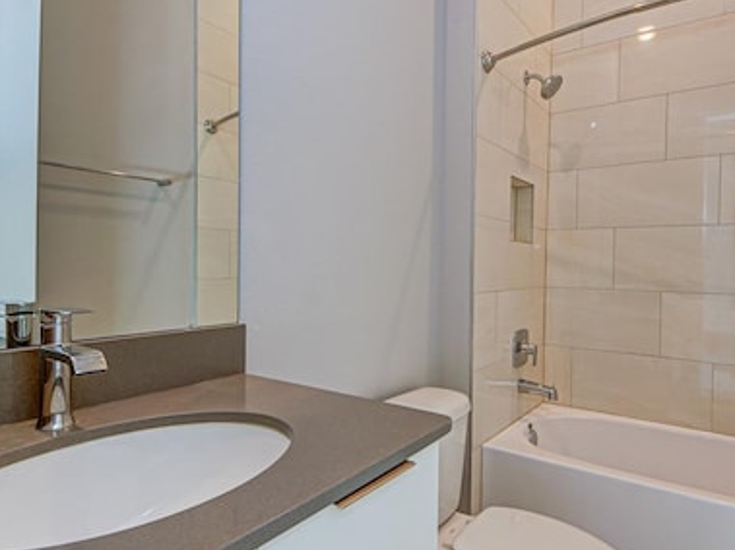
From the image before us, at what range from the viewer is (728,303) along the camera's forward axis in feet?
6.13

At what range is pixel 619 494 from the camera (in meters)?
1.53

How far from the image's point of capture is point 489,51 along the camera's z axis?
5.89 feet

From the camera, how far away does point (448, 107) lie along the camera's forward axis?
5.85ft

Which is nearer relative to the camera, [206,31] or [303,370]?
[206,31]

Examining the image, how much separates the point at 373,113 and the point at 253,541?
1.25m

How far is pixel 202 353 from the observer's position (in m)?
1.06

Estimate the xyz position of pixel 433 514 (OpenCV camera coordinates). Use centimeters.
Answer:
(11, 38, 81)

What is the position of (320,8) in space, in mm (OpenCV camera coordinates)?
(-111, -677, 1307)

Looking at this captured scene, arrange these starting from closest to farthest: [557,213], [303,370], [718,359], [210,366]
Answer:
[210,366], [303,370], [718,359], [557,213]

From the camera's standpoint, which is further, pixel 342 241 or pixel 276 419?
pixel 342 241

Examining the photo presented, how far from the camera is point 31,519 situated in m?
0.71

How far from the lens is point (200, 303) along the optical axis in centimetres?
109

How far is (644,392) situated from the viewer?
6.72ft

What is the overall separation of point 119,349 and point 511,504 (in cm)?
140

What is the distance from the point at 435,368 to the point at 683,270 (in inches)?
43.8

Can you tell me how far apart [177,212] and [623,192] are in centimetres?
182

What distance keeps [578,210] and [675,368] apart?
30.8 inches

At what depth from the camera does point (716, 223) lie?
1.89 metres

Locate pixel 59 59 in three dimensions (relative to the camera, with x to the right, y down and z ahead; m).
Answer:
(-0.51, -0.36, 0.91)

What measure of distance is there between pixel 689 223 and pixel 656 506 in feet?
3.65

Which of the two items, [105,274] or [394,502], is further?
[105,274]

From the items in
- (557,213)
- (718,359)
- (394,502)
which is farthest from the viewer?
(557,213)
